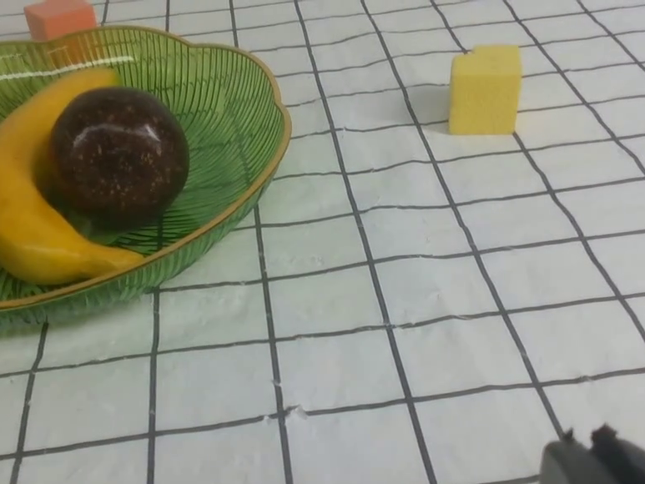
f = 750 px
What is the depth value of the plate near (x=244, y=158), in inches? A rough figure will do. Approximately 15 inches
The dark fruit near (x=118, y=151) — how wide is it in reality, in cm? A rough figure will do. Approximately 6 centimetres
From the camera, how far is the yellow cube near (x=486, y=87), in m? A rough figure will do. Approximately 0.39 metres
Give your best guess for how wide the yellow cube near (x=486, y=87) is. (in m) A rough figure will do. Approximately 0.04 metres
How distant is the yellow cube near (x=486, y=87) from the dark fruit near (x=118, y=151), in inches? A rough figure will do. Approximately 7 inches
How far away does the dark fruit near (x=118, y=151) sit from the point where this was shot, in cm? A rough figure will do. Approximately 33 centimetres
